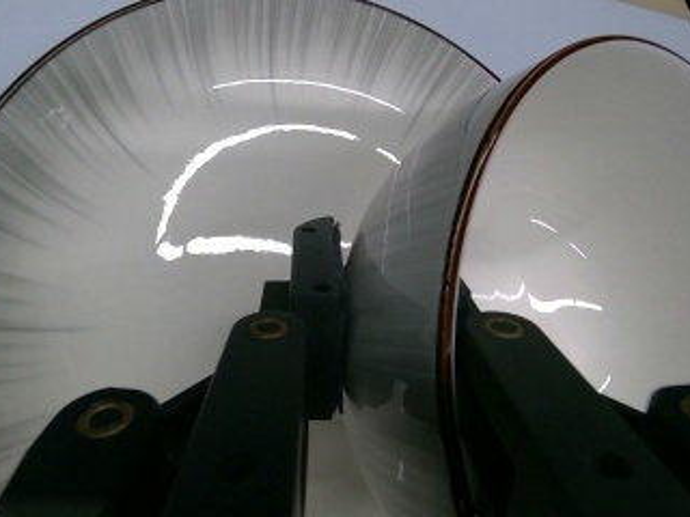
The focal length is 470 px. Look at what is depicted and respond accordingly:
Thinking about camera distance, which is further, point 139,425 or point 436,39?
point 436,39

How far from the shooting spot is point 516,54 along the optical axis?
0.213 m

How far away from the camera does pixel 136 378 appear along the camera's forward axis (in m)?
0.111

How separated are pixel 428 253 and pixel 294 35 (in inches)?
3.93

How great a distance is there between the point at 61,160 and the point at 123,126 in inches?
0.75

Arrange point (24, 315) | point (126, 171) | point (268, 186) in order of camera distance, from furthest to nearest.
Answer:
point (268, 186)
point (126, 171)
point (24, 315)

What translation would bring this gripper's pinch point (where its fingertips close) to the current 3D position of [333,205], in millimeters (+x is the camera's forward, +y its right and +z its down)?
(35, -10, -19)

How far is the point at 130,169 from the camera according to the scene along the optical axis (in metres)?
0.121

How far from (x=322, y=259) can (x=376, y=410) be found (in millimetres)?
29

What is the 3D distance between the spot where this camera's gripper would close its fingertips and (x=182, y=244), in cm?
5.2

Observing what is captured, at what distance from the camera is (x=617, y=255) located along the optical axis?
0.138 m

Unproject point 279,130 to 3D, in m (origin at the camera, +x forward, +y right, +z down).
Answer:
(0.145, -0.021, -0.040)

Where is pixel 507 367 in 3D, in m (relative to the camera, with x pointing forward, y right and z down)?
(0.062, 0.021, 0.014)

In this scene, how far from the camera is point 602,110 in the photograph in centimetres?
11.1

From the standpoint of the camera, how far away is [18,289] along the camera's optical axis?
0.321 feet

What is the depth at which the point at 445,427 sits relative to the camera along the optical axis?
65mm

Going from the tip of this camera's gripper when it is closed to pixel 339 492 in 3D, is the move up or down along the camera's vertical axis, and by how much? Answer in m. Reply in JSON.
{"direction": "down", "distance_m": 0.059}

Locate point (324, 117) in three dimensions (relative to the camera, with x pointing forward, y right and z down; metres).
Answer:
(0.152, -0.007, -0.046)

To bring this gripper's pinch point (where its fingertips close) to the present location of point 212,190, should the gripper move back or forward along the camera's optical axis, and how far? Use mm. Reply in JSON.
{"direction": "forward", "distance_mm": 20}

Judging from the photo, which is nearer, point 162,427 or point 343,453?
point 162,427

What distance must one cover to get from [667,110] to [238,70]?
0.111 m

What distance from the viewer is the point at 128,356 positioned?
0.365 feet

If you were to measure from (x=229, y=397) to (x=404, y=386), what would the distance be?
0.090ft

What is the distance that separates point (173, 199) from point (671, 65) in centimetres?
12.1

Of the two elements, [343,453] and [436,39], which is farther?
[436,39]

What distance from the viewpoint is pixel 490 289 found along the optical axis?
16.0 centimetres

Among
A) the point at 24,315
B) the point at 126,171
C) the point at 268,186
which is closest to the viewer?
the point at 24,315
